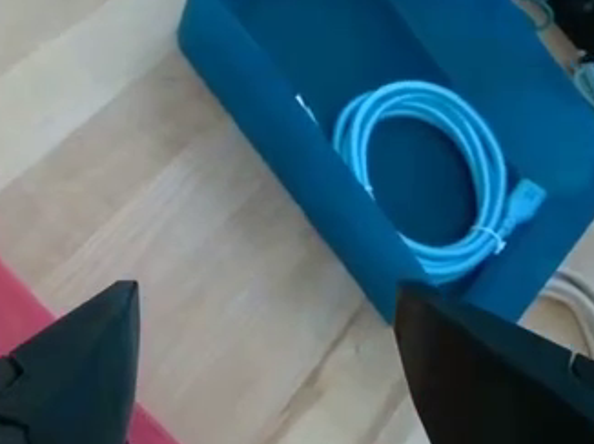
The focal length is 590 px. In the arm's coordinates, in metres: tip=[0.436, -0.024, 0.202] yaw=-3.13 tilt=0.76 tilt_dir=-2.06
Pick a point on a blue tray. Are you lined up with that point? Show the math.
Blue tray: pixel (348, 0)
Spot straight below the gripper: (62, 350)
Gap right in the image ≈ 0.178 m
Gap up in the image ≈ 0.239 m
Image right, in the arm's axes = (cos(yaw), sin(yaw)) = (cos(-3.13), sin(-3.13)) = (-1.000, -0.012)
Image up, in the arm's axes = (-sin(yaw), cos(yaw)) = (0.012, -1.000)
Move = gap right * image right + gap up * image up = 0.178 * (-1.000, -0.012) + 0.239 * (0.012, -1.000) = (-0.175, -0.241) m
New position = tip + move = (0.436, -0.024) + (-0.175, -0.241) = (0.261, -0.265) m
Distance to move = sqrt((-0.175)^2 + (-0.241)^2) = 0.298 m
Lined up (within 0.02 m)? 0.298 >= 0.02, so no
